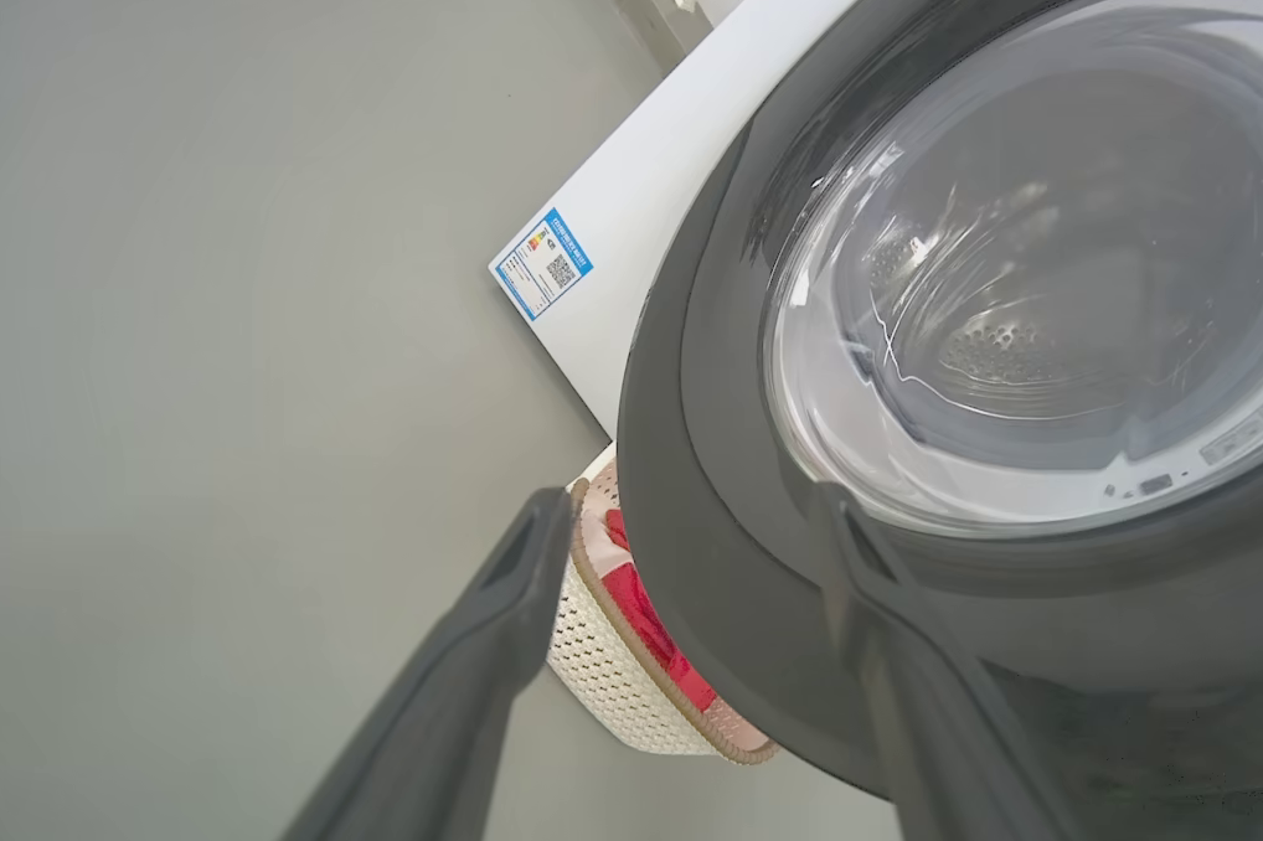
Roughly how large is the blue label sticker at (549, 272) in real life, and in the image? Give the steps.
Actual span ≈ 7.2 cm
Edges: (521, 240), (566, 291)
Apparent span = √((566 - 521)² + (291 - 240)²) = 68 px
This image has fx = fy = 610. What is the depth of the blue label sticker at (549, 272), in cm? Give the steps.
Distance = focal length × actual span / apparent span = 610 × 7.2 / 68 = 64.6 cm
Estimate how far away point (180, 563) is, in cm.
40.5
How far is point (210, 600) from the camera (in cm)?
40.7
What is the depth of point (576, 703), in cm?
54.2
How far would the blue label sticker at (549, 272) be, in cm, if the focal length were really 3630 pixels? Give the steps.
Distance = focal length × actual span / apparent span = 3630 × 7.2 / 68 = 384.4 cm
